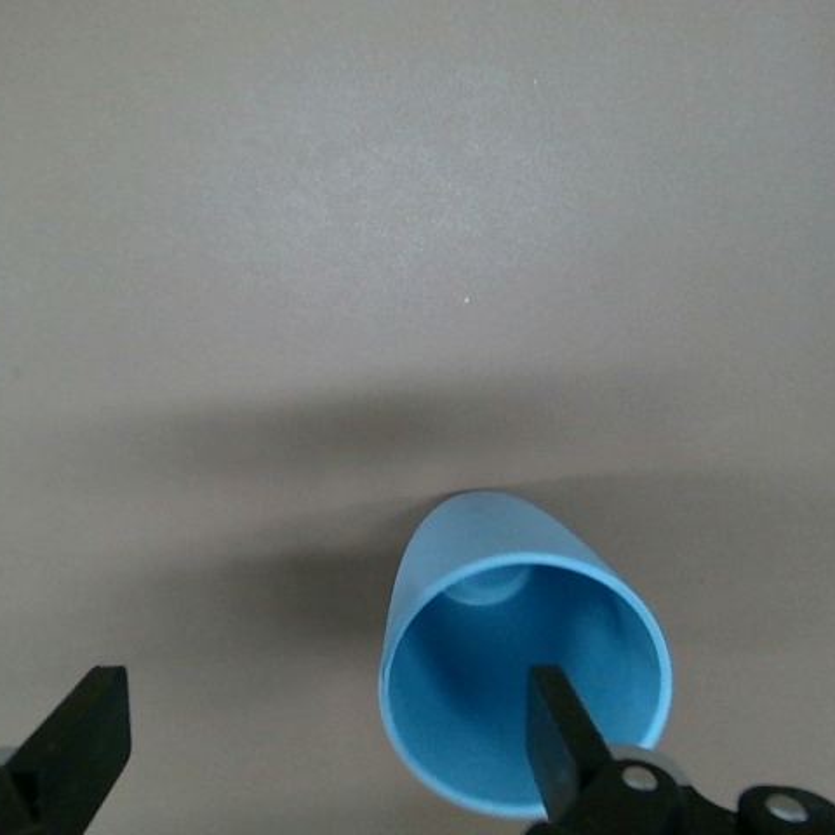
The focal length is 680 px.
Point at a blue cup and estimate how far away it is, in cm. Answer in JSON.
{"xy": [500, 592], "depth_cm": 28.4}
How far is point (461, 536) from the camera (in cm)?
21.3
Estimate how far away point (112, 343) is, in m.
0.270
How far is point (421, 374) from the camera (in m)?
0.270
